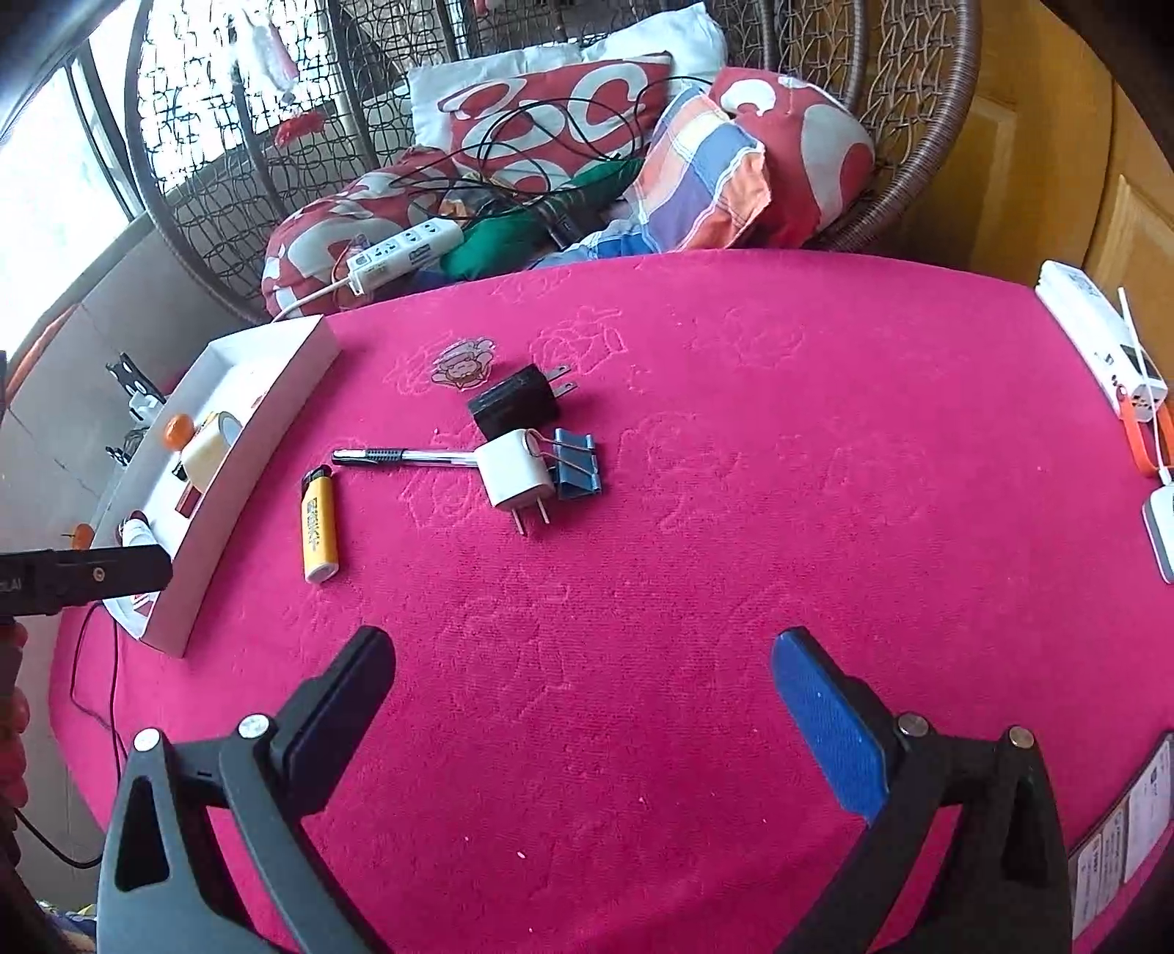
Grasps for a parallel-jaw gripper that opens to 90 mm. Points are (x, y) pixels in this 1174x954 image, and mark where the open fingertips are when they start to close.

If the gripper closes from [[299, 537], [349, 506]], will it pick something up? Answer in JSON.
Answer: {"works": true}

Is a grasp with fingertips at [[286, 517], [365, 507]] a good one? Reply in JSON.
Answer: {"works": true}

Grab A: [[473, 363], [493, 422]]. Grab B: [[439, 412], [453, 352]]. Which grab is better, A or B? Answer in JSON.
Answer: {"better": "B", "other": "blocked"}

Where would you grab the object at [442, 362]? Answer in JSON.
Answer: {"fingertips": [[408, 396], [531, 342]]}

